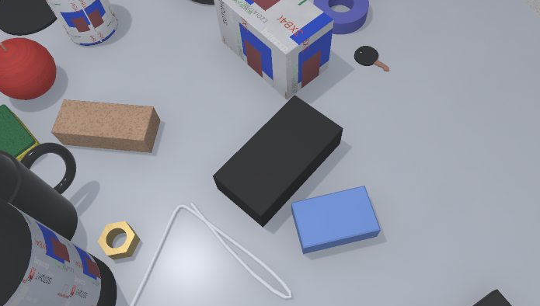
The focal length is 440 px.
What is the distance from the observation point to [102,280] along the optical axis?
0.386 meters

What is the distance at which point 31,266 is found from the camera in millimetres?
276

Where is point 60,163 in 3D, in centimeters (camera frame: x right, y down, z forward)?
(-23.5, 1.2, 48.4)

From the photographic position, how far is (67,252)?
1.091 feet

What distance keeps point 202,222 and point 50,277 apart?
0.552 feet

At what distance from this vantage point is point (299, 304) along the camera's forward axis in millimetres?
404

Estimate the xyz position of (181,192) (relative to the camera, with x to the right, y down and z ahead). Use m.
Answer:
(-0.094, 0.043, 0.461)

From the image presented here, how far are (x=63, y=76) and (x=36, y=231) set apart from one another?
0.305 metres

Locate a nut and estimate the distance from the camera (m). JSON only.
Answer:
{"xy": [110, 235], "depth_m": 0.432}

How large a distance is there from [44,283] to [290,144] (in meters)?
0.250

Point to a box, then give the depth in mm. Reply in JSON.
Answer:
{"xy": [278, 159], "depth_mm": 435}

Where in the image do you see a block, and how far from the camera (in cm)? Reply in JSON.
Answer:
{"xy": [335, 219], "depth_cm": 41.4}

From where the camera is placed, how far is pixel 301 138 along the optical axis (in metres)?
0.445

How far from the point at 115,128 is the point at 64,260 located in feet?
0.595

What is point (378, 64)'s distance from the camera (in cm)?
52.4

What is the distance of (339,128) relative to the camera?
1.471ft

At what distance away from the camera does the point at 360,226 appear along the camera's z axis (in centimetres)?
41.0
